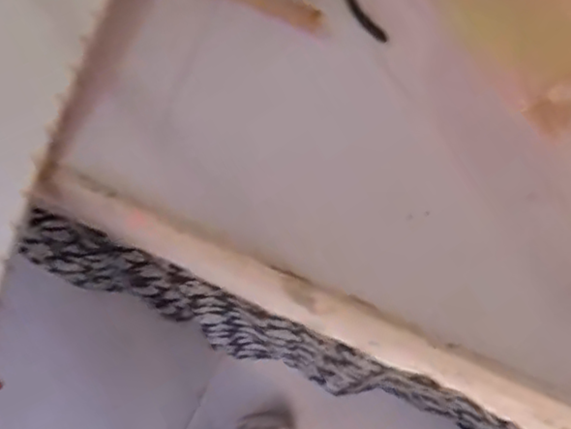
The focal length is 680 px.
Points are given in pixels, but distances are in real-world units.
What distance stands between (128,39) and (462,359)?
0.430 m

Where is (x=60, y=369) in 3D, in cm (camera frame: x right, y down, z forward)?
(-44.2, 30.4, 136.4)

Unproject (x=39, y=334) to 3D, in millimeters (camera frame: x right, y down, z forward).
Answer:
(-479, 233, 1351)

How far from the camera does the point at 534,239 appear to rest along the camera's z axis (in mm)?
604

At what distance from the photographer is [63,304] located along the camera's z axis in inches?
53.18

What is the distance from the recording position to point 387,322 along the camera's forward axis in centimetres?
58.6

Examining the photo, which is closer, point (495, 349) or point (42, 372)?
point (495, 349)

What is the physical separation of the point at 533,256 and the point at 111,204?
1.269 ft

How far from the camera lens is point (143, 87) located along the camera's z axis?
25.74 inches

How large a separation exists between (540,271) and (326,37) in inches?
11.87

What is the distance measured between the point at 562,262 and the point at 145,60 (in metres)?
0.432

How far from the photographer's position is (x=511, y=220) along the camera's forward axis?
1.991ft

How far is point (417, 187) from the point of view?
2.022ft

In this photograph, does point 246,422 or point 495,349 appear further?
point 246,422

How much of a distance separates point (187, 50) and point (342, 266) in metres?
0.261

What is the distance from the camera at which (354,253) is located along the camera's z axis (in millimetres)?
607

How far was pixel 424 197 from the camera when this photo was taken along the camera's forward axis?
0.614m

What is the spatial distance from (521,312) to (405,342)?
0.109 metres

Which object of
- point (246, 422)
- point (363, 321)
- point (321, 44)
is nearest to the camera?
point (363, 321)

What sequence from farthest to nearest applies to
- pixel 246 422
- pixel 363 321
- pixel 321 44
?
1. pixel 246 422
2. pixel 321 44
3. pixel 363 321

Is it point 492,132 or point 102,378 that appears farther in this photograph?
point 102,378

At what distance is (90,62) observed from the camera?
65.9cm

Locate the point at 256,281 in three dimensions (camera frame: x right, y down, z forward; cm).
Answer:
(-2.6, 6.1, 62.5)
